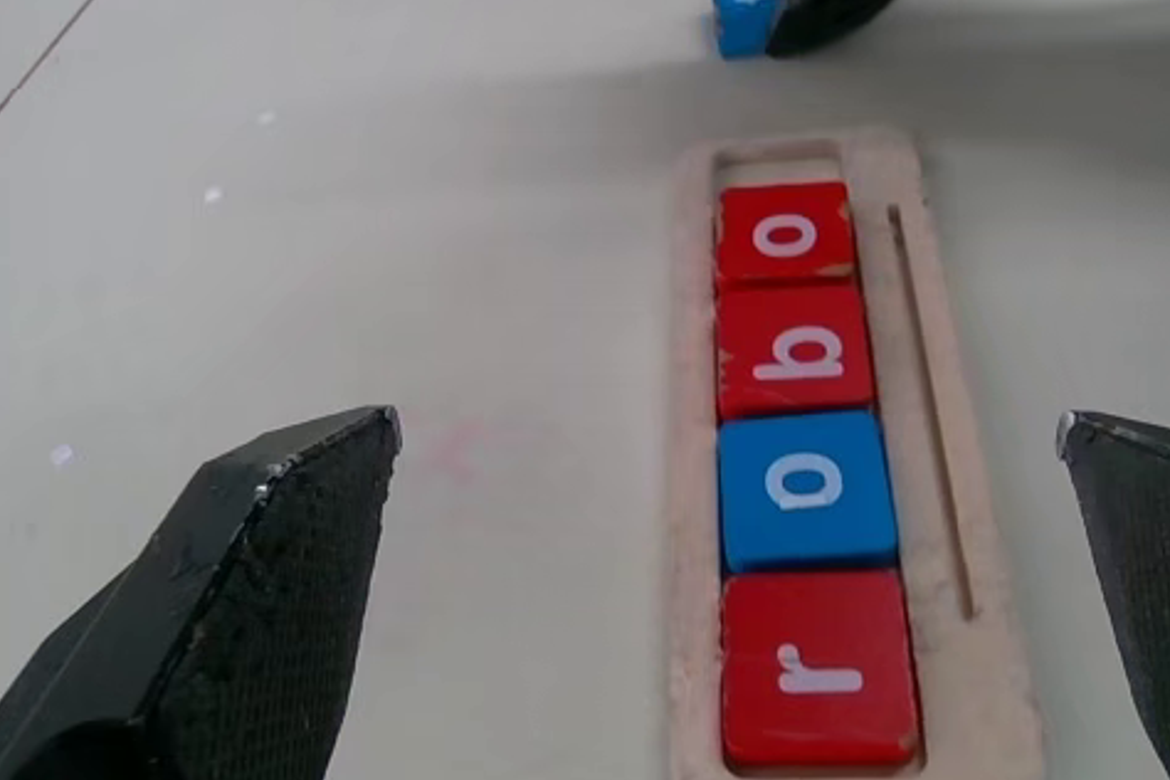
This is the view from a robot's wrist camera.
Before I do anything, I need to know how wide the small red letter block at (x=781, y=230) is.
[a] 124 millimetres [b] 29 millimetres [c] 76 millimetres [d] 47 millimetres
b
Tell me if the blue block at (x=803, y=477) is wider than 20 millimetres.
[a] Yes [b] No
a
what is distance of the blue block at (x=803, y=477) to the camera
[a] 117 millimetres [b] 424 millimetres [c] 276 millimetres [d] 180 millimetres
d
